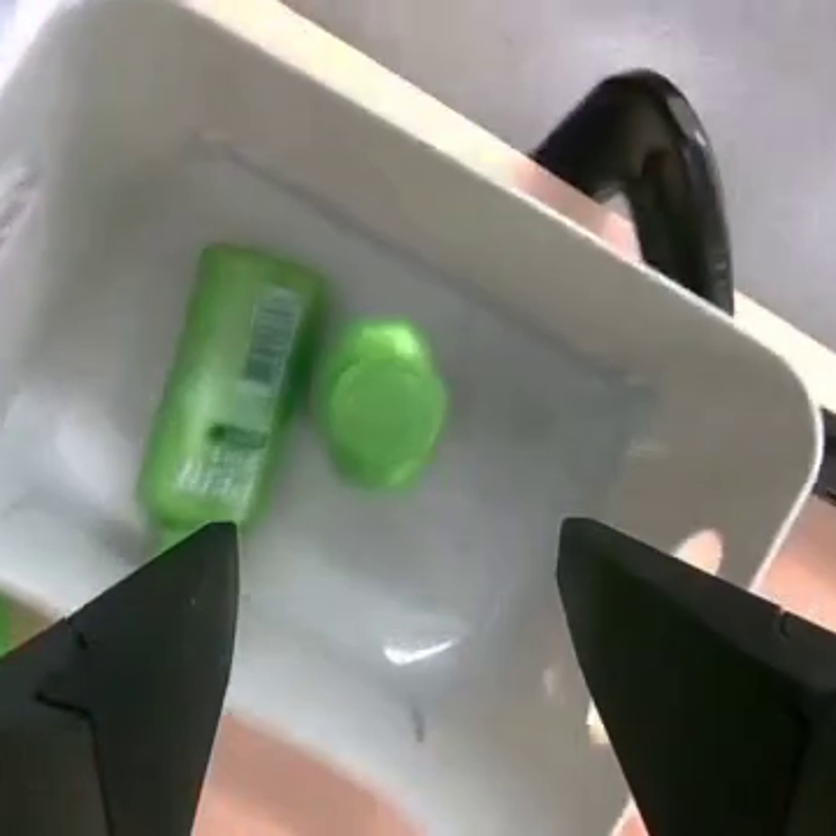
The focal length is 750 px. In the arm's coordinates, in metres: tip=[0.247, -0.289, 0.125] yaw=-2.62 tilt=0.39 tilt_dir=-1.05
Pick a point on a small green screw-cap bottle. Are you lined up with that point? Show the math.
Small green screw-cap bottle: at (384, 395)
Where the gripper would land: (372, 487)
Gap right in the image ≈ -0.002 m
Gap up in the image ≈ 0.024 m
Image right, in the arm's axes = (cos(yaw), sin(yaw)) = (cos(-2.62), sin(-2.62)) = (-0.867, -0.498)
Image up, in the arm's axes = (-sin(yaw), cos(yaw)) = (0.498, -0.867)
Move = gap right × image right + gap up × image up = -0.002 × (-0.867, -0.498) + 0.024 × (0.498, -0.867) = (0.014, -0.020) m
New position = tip + move = (0.247, -0.289) + (0.014, -0.020) = (0.261, -0.309) m
Length of the move = √(0.014² + (-0.020)²) = 0.024 m
Lined up (within 0.02 m)? 0.024 ≥ 0.02, so no
